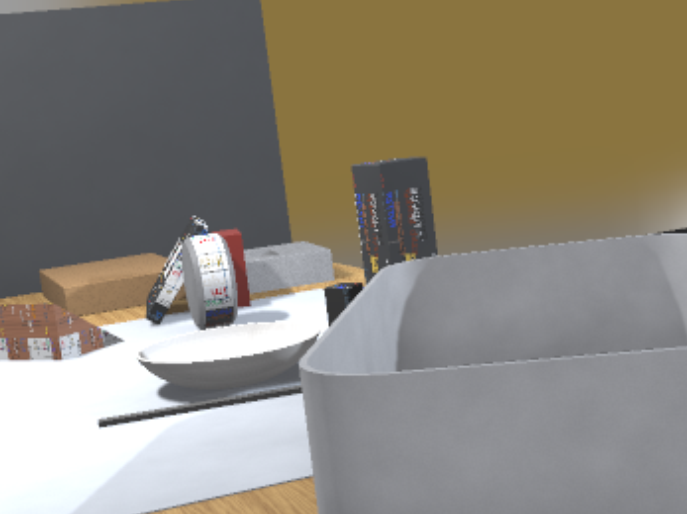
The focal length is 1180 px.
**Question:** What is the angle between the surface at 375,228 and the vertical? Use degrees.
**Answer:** Approximately 0°.

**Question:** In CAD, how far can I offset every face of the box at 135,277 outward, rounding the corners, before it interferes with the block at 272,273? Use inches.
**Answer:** Approximately 1.5 inches.

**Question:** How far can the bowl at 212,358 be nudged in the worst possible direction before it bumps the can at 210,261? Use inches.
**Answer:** Approximately 5.3 inches.

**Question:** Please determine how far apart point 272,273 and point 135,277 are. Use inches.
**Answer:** Approximately 5.9 inches.

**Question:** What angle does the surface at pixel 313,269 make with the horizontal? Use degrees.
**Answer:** Approximately 90°.

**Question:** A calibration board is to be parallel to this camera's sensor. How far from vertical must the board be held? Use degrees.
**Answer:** Approximately 7°.

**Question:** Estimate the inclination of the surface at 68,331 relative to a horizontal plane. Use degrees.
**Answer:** Approximately 89°.

